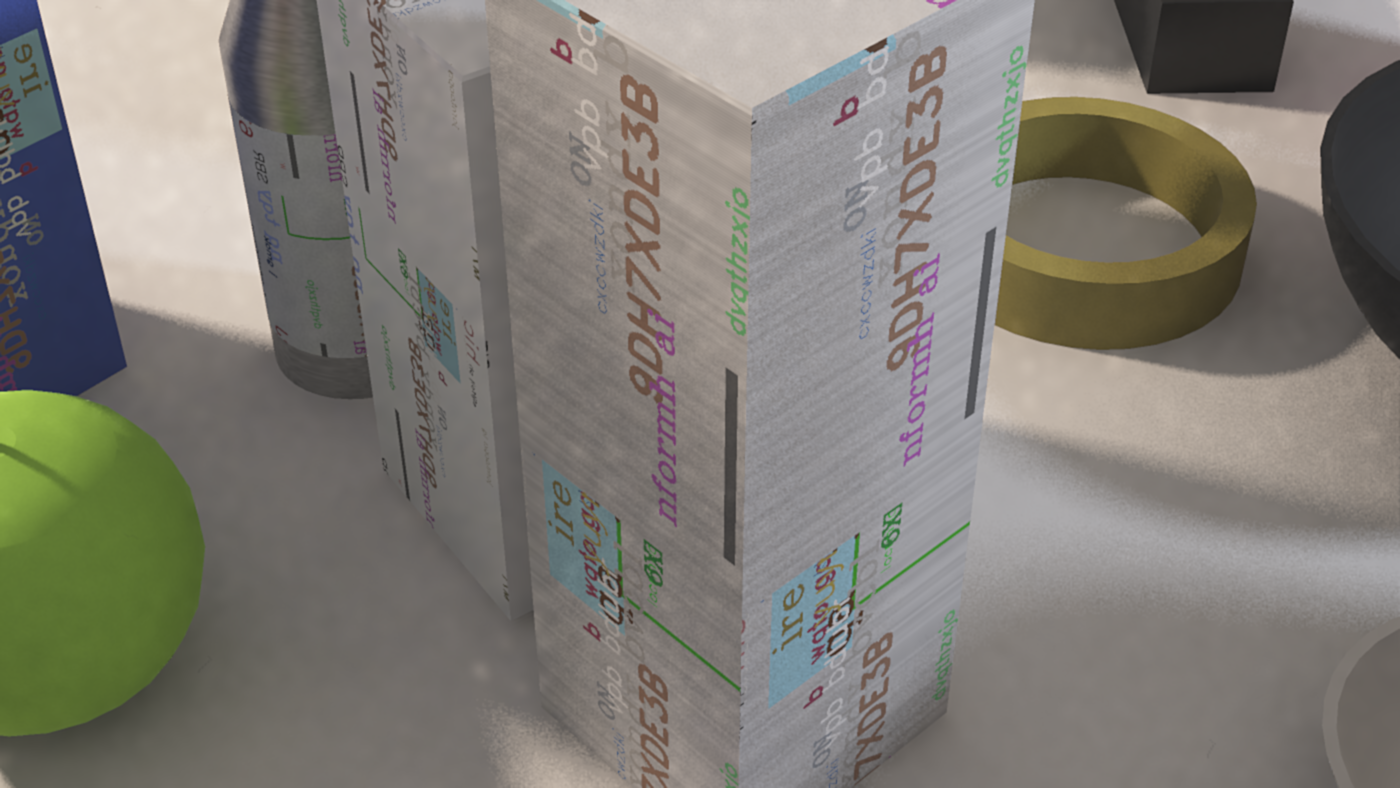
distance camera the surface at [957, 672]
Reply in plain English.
Its depth is about 19.0 inches.

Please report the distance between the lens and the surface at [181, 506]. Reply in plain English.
The depth is 17.9 inches.

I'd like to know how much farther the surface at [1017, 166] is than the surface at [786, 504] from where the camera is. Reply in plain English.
My estimate is 10.2 inches.

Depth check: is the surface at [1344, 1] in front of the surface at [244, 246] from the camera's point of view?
No

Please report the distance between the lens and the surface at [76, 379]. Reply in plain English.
Somewhere near 21.8 inches.

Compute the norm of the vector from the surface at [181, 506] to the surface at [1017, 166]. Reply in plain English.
Approximately 11.7 inches.

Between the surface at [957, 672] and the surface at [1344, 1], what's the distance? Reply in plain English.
Roughly 14.1 inches.

